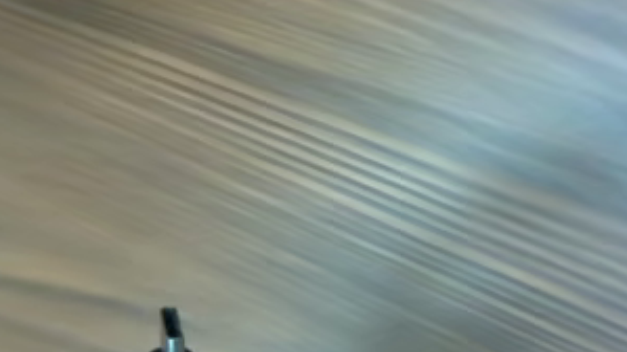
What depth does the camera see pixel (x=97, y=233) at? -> approximately 19.9 centimeters
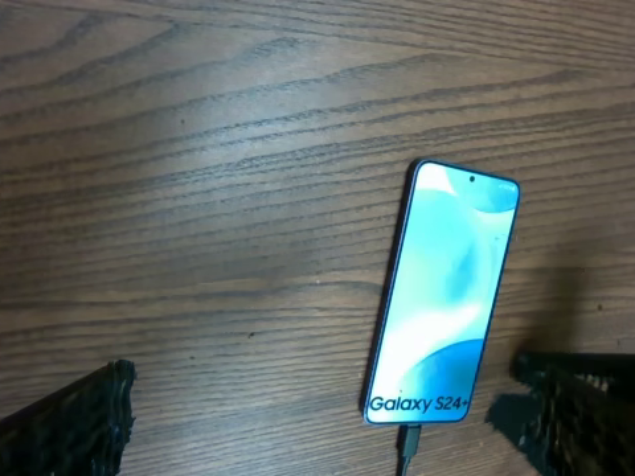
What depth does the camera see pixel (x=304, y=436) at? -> approximately 24.9 centimeters
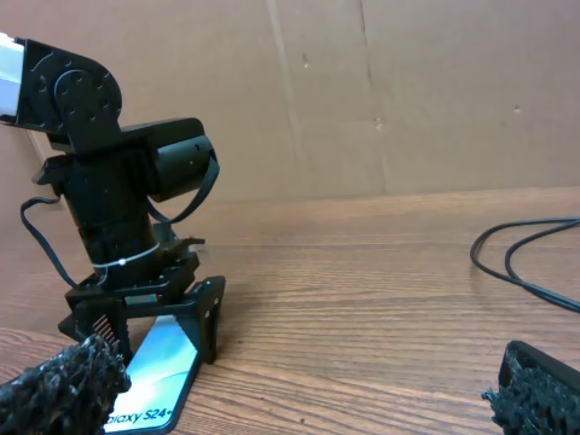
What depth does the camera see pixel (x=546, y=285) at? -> approximately 36.2 centimeters
